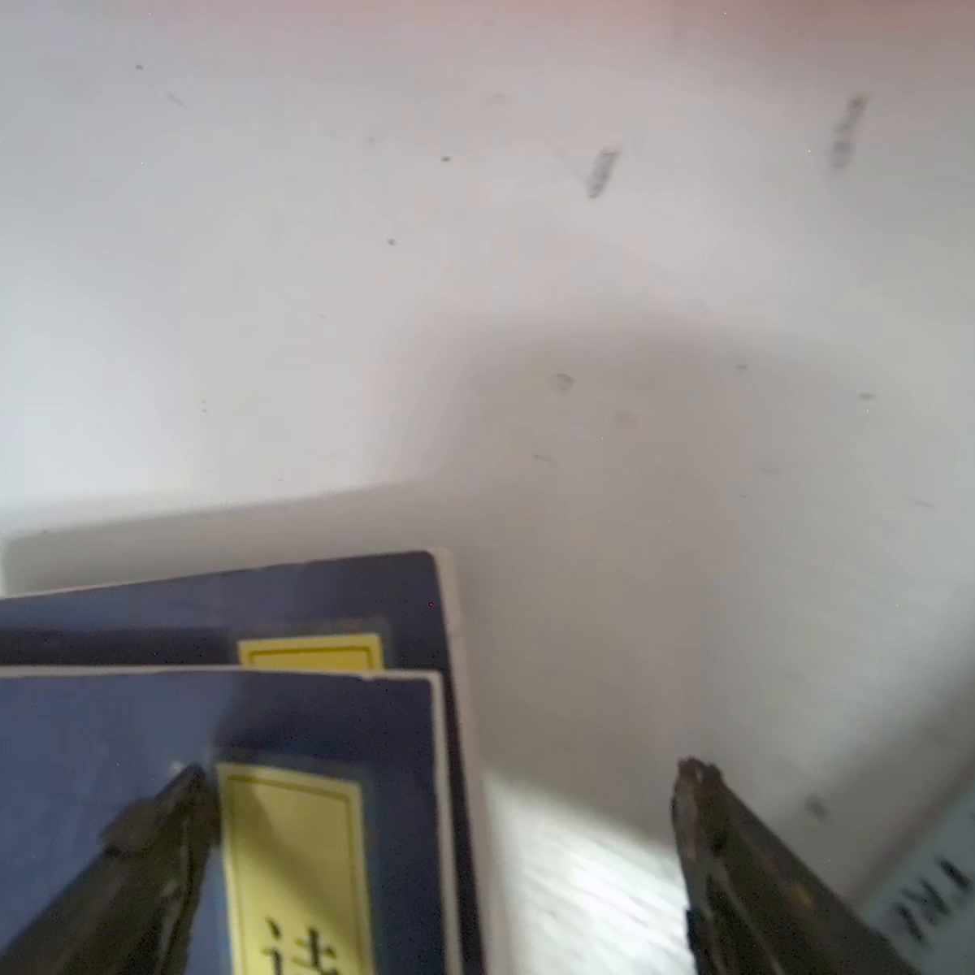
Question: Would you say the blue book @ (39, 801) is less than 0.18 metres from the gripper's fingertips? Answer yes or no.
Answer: yes

